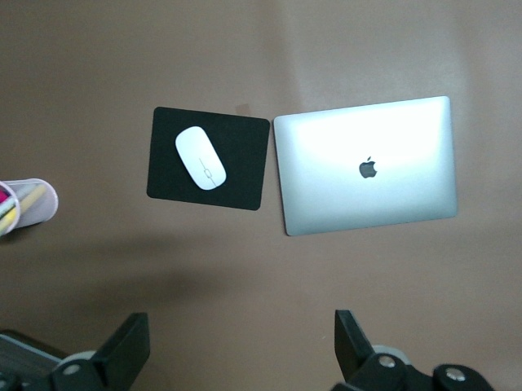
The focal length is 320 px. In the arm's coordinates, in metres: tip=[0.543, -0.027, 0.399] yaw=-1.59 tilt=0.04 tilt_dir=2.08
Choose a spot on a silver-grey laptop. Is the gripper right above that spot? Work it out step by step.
Silver-grey laptop: pixel (364, 166)
Spot straight below the gripper: (266, 209)
Error right in the picture ≈ 0.173 m
Error up in the picture ≈ 0.073 m
Picture right, in the arm's axes = (cos(yaw), sin(yaw)) = (cos(-1.59), sin(-1.59)) = (-0.019, -1.000)
Picture up, in the arm's axes = (-sin(yaw), cos(yaw)) = (1.000, -0.019)
Move = error right × picture right + error up × picture up = 0.173 × (-0.019, -1.000) + 0.073 × (1.000, -0.019) = (0.070, -0.174) m
New position = tip + move = (0.543, -0.027) + (0.070, -0.174) = (0.613, -0.201) m
Distance to move = √(0.070² + (-0.174)²) = 0.188 m
Lined up (within 0.02 m)? 0.188 ≥ 0.02, so no
